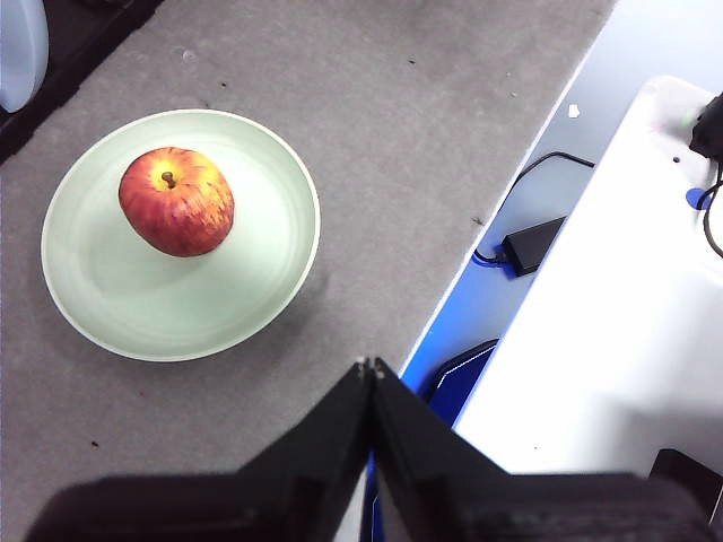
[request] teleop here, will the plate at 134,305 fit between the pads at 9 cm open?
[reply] nope
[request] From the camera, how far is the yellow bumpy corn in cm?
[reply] The camera can't see the yellow bumpy corn from here.
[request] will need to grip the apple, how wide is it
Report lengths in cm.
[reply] From the image, the width of the apple is estimated at 7.0 cm.
